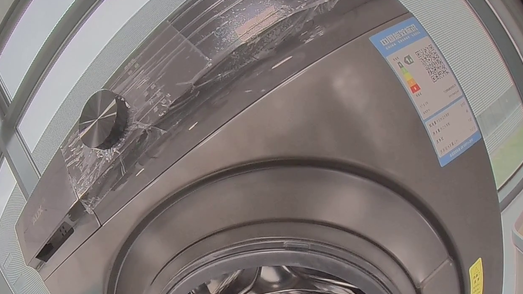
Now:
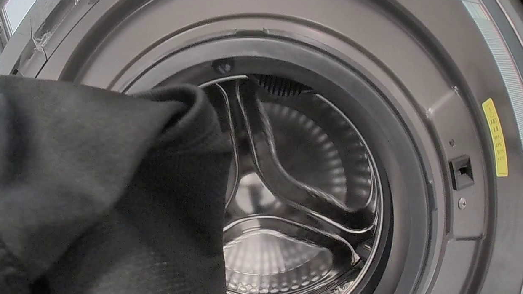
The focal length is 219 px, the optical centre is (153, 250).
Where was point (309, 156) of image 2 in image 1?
hidden
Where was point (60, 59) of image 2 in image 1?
[115, 232]
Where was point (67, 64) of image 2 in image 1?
[123, 240]
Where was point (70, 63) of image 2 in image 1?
[126, 240]
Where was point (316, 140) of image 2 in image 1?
hidden
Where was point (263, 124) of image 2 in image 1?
hidden
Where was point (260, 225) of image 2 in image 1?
out of view
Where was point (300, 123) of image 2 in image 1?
hidden
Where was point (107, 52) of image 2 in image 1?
[164, 233]
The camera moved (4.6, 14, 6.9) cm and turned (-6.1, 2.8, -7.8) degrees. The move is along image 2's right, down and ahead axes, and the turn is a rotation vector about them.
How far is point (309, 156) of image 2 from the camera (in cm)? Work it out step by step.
In image 1: hidden, so can't triangulate
Estimated depth ≈ 33.0 cm
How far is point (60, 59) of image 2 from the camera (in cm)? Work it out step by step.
In image 1: (115, 232)
Lens distortion: too large to triangulate
Estimated depth ≈ 16.6 cm
